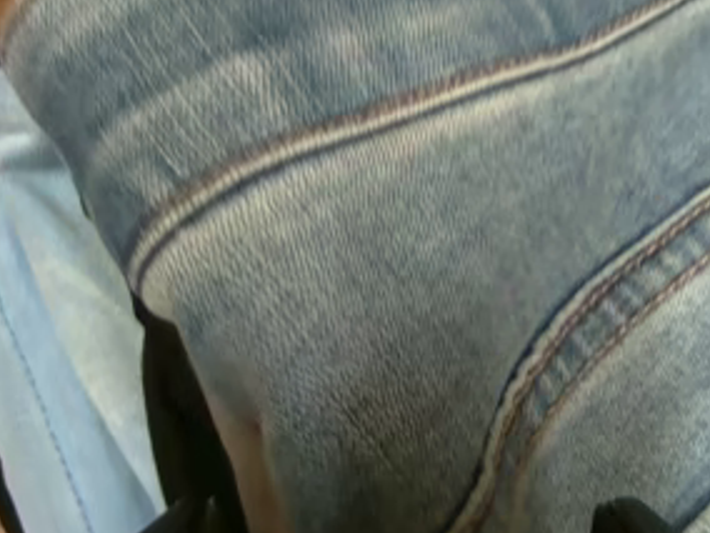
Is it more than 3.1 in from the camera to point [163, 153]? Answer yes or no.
yes
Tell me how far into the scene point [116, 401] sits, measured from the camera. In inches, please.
5.9 in
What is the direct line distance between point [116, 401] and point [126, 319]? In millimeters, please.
15 mm
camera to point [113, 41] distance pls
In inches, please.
4.0 in
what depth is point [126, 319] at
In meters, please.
0.152 m
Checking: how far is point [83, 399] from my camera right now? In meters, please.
0.152 m
